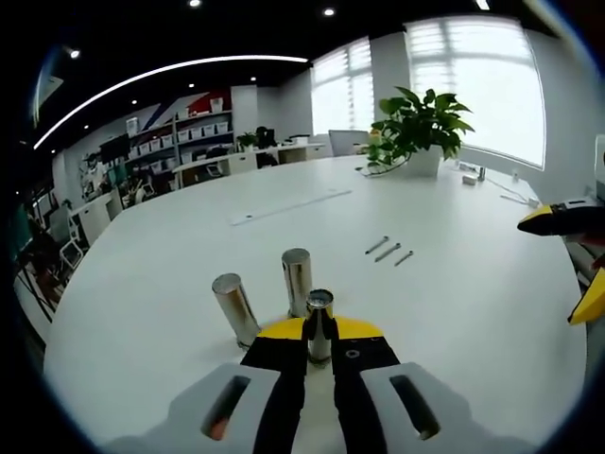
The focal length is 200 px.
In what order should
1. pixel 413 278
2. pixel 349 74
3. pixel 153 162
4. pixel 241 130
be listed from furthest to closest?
pixel 241 130, pixel 153 162, pixel 349 74, pixel 413 278

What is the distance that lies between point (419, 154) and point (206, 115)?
507.0 centimetres

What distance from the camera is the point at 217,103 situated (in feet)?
12.65

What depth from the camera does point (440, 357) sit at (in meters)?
0.11

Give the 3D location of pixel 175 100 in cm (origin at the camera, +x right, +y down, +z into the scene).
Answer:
(-357.5, -330.9, 334.4)

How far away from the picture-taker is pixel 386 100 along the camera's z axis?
63.1cm

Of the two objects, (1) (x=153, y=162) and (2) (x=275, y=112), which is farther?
(2) (x=275, y=112)

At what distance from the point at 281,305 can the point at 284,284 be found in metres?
0.03

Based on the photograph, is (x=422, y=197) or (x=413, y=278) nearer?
(x=413, y=278)

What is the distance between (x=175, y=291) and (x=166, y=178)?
16.502ft

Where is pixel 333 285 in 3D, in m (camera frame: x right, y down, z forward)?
(0.018, 0.055, 0.197)

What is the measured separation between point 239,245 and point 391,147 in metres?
0.61

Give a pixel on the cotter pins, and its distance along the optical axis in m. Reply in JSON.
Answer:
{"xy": [389, 250], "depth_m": 0.244}

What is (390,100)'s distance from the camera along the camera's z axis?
616 millimetres

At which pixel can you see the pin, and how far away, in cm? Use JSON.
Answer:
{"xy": [319, 317], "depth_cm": 9.6}

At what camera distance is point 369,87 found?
2.60 metres

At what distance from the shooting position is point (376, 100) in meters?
2.47

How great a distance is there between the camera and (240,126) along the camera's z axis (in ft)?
14.52

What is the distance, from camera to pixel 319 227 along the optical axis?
1.036 ft
